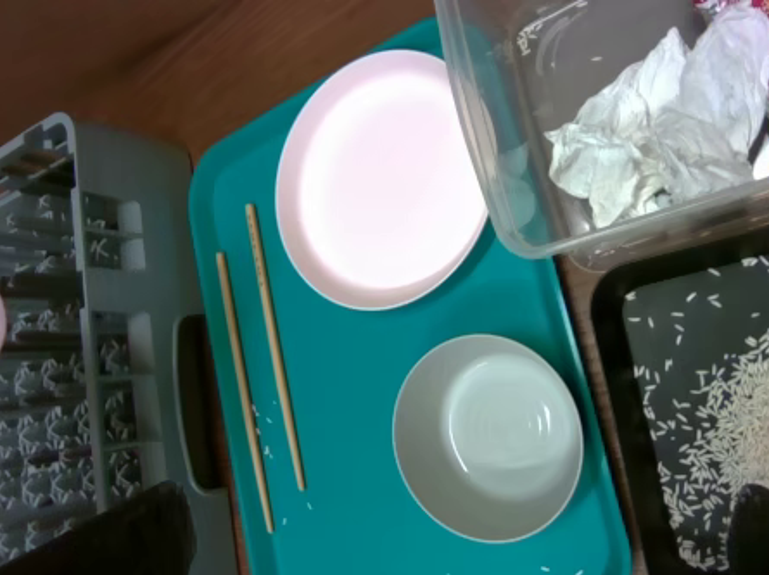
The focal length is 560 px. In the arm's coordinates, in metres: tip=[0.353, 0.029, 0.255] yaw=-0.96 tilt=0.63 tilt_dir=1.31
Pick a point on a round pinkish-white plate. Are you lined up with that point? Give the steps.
Round pinkish-white plate: at (381, 206)
Where the gripper would land if lowered vertically: (647, 387)
Error right in the picture ≈ -0.187 m
Error up in the picture ≈ 0.122 m
Picture right, in the arm's axes = (cos(yaw), sin(yaw)) = (cos(-0.96), sin(-0.96)) = (0.574, -0.819)
Picture up, in the arm's axes = (-sin(yaw), cos(yaw)) = (0.819, 0.574)
Move = error right × picture right + error up × picture up = -0.187 × (0.574, -0.819) + 0.122 × (0.819, 0.574) = (-0.007, 0.223) m
New position = tip + move = (0.353, 0.029) + (-0.007, 0.223) = (0.346, 0.252) m
Distance to move = √((-0.007)² + 0.223²) = 0.223 m
Lined up (within 0.02 m)? 0.223 ≥ 0.02, so no
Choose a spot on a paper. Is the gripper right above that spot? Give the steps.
Paper: at (673, 120)
Where the gripper would land if lowered vertically: (647, 387)
Error right in the picture ≈ 0.018 m
Error up in the picture ≈ 0.140 m
Picture right, in the arm's axes = (cos(yaw), sin(yaw)) = (cos(-0.96), sin(-0.96)) = (0.574, -0.819)
Picture up, in the arm's axes = (-sin(yaw), cos(yaw)) = (0.819, 0.574)
Move = error right × picture right + error up × picture up = 0.018 × (0.574, -0.819) + 0.140 × (0.819, 0.574) = (0.125, 0.066) m
New position = tip + move = (0.353, 0.029) + (0.125, 0.066) = (0.478, 0.095) m
Distance to move = √(0.125² + 0.066²) = 0.141 m
Lined up (within 0.02 m)? 0.141 ≥ 0.02, so no
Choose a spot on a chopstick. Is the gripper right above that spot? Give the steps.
Chopstick: at (249, 208)
Where the gripper would land if lowered vertically: (647, 387)
Error right in the picture ≈ -0.322 m
Error up in the picture ≈ 0.134 m
Picture right, in the arm's axes = (cos(yaw), sin(yaw)) = (cos(-0.96), sin(-0.96)) = (0.574, -0.819)
Picture up, in the arm's axes = (-sin(yaw), cos(yaw)) = (0.819, 0.574)
Move = error right × picture right + error up × picture up = -0.322 × (0.574, -0.819) + 0.134 × (0.819, 0.574) = (-0.075, 0.341) m
New position = tip + move = (0.353, 0.029) + (-0.075, 0.341) = (0.278, 0.370) m
Distance to move = √((-0.075)² + 0.341²) = 0.349 m
Lined up (within 0.02 m)? 0.349 ≥ 0.02, so no
